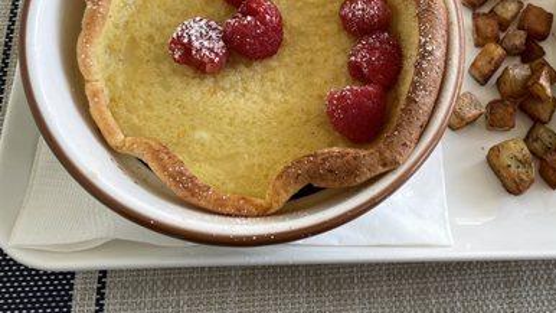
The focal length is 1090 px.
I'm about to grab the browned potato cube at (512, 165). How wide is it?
0.018 meters
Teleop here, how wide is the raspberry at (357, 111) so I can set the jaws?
0.024 meters
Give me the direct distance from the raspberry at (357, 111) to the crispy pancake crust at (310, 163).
0.032 meters
